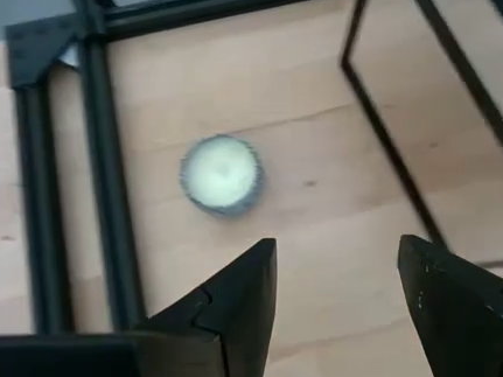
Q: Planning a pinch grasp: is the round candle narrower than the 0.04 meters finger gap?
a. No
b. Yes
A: a.
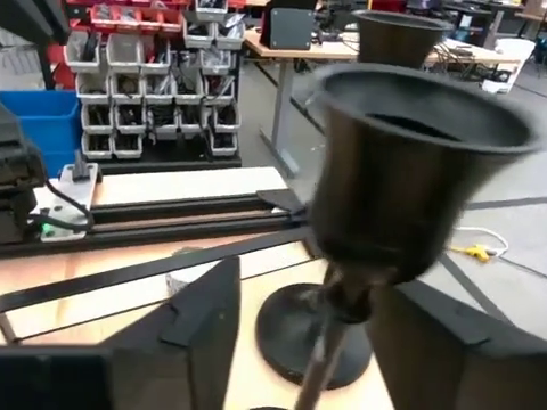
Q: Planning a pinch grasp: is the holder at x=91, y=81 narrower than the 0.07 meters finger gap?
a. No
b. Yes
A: a.
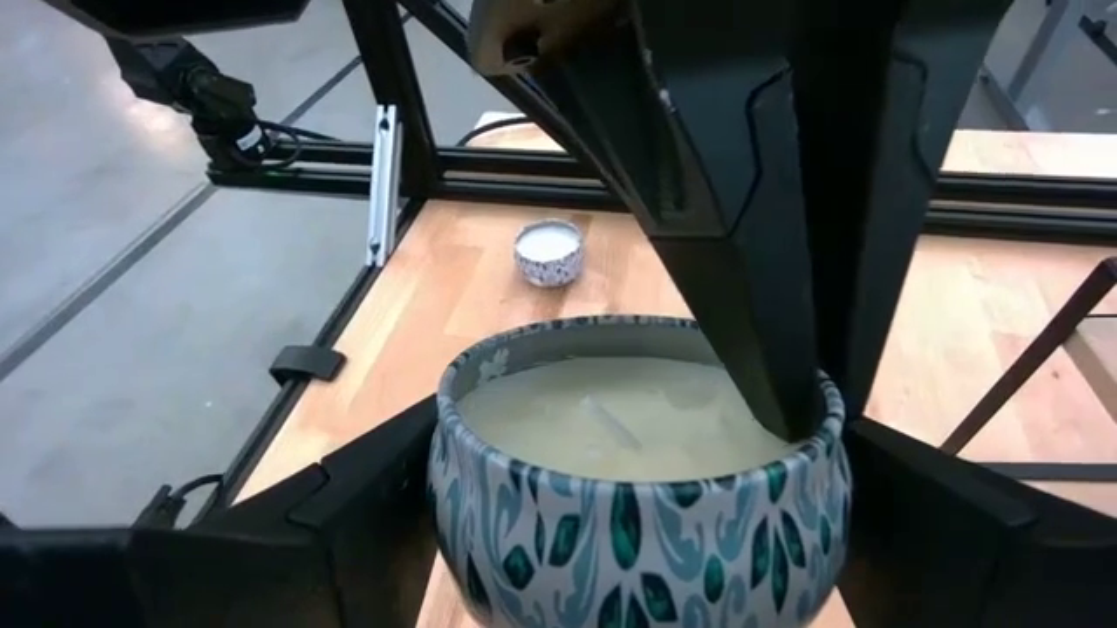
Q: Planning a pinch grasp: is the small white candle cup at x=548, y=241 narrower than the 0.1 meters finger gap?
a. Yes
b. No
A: a.
